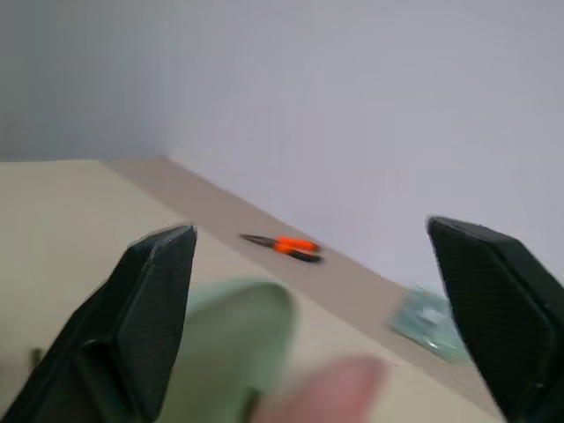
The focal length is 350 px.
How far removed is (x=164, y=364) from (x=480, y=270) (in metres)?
0.071

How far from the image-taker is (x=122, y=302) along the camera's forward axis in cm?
6.1

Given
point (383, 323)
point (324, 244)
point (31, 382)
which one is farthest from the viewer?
point (324, 244)

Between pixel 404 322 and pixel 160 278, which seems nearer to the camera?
pixel 160 278

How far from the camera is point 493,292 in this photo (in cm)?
7.0

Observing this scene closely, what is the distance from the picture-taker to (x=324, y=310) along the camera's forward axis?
513 mm

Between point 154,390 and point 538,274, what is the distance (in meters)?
0.078

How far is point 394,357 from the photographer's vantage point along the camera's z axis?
459 mm

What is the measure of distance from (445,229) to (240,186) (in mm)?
754

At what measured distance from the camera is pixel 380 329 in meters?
0.514

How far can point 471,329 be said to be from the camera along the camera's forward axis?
0.260 ft

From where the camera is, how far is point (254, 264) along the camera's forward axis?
22.80 inches

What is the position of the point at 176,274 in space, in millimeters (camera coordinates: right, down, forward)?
(-24, 15, 83)

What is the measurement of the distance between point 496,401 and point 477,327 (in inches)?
0.58

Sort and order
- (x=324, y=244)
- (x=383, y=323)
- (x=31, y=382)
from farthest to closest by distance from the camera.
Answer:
(x=324, y=244), (x=383, y=323), (x=31, y=382)

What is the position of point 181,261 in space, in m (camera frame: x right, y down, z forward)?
(-0.024, 0.012, 0.087)

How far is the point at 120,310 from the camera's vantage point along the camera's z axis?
60 millimetres

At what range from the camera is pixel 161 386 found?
0.239 feet

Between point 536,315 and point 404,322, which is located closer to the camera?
point 536,315

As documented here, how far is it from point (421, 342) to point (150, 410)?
52.0 cm

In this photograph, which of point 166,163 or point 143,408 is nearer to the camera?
point 143,408

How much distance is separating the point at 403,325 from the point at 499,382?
50.0cm

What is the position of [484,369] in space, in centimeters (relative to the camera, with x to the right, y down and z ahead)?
(4.5, 3.5, 7.5)
